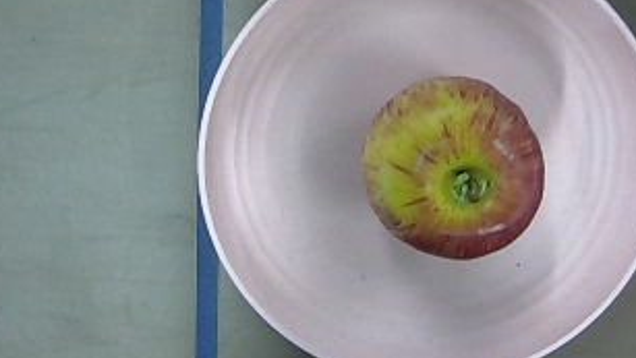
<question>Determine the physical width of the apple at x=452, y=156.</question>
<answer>About 6.9 cm.</answer>
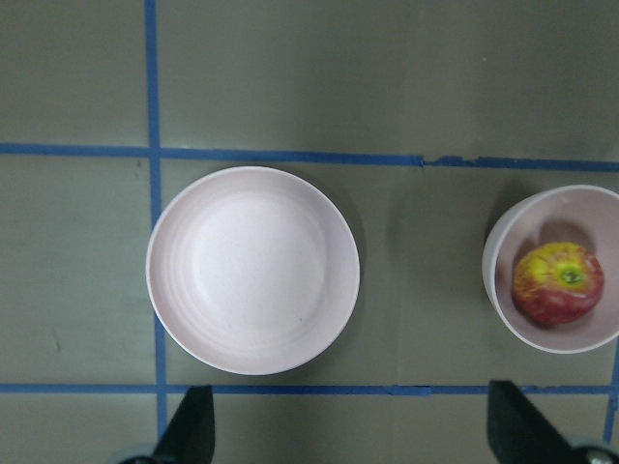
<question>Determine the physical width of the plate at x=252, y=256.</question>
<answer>About 20.0 cm.</answer>
